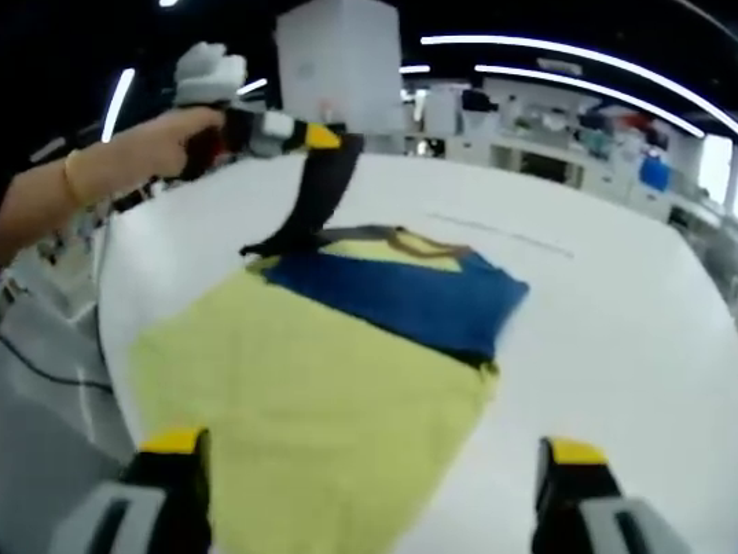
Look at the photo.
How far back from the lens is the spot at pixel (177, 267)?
44.6 centimetres
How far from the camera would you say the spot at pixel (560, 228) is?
48.5 centimetres
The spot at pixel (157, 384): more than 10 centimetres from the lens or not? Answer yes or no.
Yes
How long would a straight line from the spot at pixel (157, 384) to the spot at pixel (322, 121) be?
305.5 centimetres
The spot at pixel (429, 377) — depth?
21.8 centimetres
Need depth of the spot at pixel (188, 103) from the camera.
18.7 centimetres
